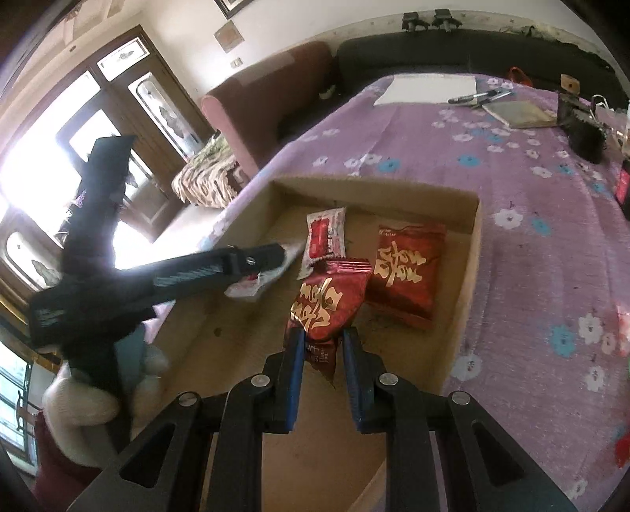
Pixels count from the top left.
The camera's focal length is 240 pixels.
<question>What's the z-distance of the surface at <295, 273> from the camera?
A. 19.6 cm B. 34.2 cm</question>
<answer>A. 19.6 cm</answer>
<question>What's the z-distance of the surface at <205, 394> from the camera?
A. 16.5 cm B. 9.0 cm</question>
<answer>A. 16.5 cm</answer>
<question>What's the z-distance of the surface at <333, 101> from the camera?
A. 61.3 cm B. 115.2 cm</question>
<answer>B. 115.2 cm</answer>
